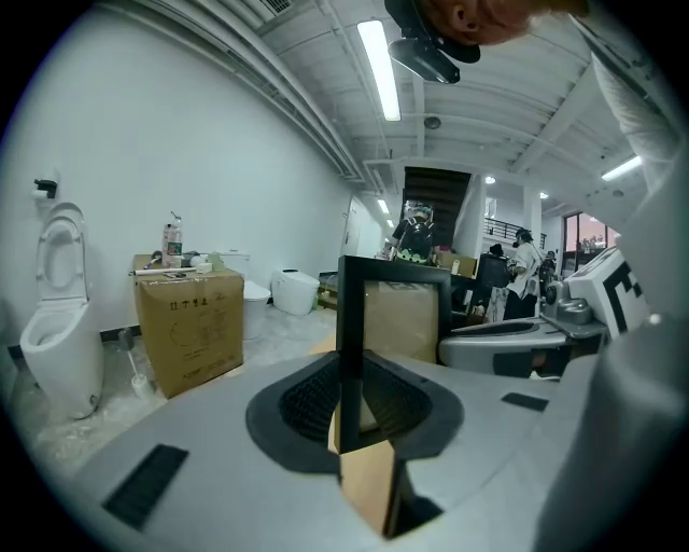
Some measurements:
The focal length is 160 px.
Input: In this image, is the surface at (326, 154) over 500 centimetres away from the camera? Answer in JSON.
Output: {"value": false}
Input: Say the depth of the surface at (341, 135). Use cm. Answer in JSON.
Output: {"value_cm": 209.3}
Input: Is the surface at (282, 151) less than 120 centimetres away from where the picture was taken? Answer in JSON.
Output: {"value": false}
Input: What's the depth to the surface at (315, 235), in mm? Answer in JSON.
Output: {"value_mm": 2678}
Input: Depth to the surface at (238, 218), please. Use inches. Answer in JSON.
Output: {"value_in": 54.1}
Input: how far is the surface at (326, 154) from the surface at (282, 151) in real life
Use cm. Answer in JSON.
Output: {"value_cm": 105.9}
